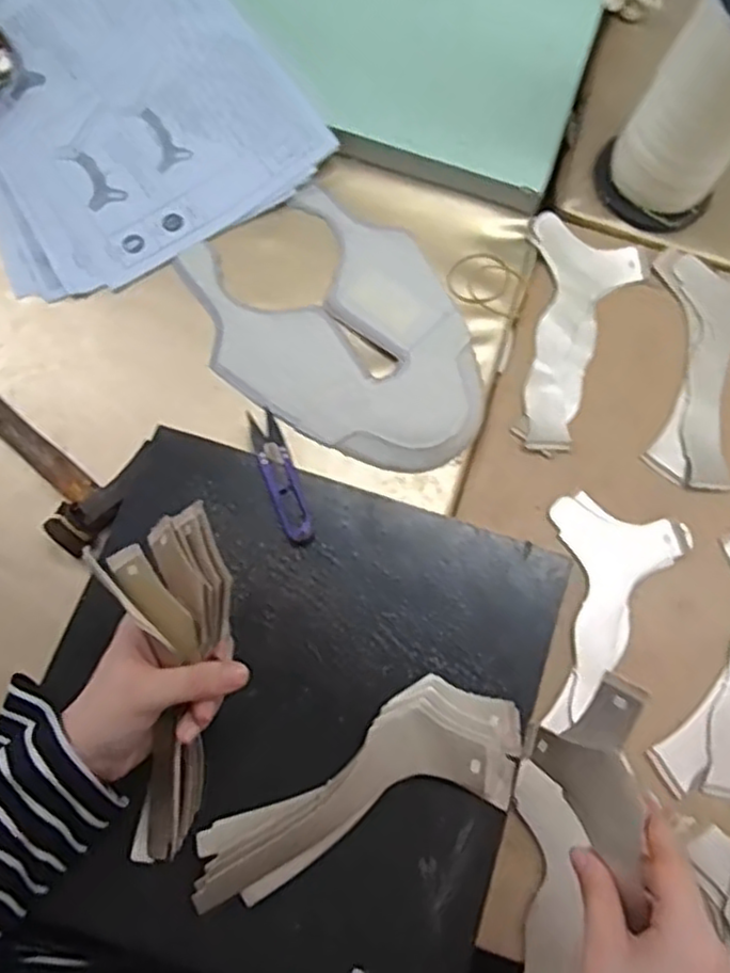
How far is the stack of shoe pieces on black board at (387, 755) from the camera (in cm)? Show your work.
Opposite edges: (197, 846), (521, 726)
Real size ≈ 20.9 cm
Apparent size = √((521 - 197)² + (846 - 726)²) = 346 px
Focal length ≈ 750 px
Distance = focal length × real size / apparent size = 750 × 20.9 / 346 = 45.3 cm
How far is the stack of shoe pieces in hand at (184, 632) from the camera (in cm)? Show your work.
Opposite edges: (131, 544), (179, 850)
Real size ≈ 17.8 cm
Apparent size = √((179 - 131)² + (850 - 544)²) = 310 px
Distance = focal length × real size / apparent size = 750 × 17.8 / 310 = 43.1 cm
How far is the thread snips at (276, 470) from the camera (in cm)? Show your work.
Opposite edges: (249, 414), (297, 547)
Real size ≈ 9.6 cm
Apparent size = √((297 - 249)² + (547 - 414)²) = 141 px
Distance = focal length × real size / apparent size = 750 × 9.6 / 141 = 51.1 cm
